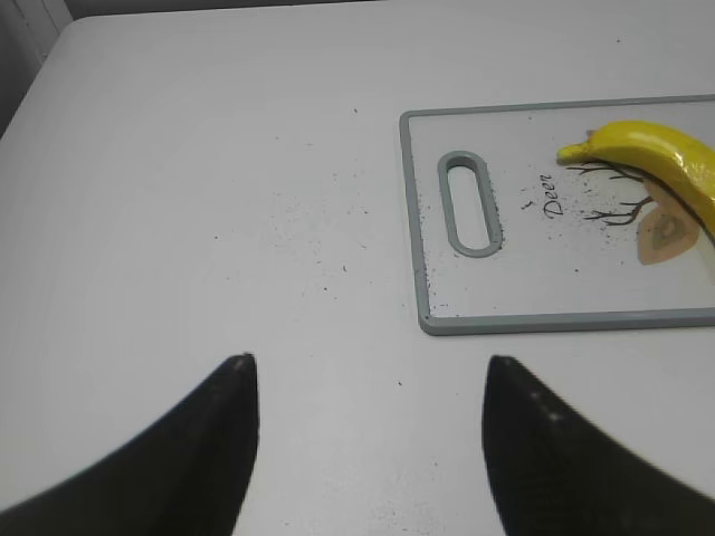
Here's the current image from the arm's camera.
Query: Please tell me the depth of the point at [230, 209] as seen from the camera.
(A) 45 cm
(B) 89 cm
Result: A
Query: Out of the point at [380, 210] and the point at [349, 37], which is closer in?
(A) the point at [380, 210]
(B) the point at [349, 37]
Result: A
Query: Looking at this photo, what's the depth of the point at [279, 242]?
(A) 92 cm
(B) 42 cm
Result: B
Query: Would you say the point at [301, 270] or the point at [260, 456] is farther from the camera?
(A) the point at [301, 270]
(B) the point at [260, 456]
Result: A
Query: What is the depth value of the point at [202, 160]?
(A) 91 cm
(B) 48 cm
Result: B
